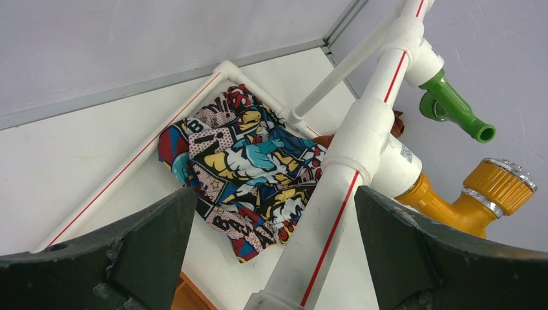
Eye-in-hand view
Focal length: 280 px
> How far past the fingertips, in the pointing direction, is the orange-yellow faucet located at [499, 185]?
Approximately 3 centimeters
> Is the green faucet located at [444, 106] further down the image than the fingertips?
No
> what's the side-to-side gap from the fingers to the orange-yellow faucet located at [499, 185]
16 centimeters right
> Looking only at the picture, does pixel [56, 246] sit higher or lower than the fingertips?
Lower
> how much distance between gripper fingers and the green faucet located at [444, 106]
Approximately 25 centimeters
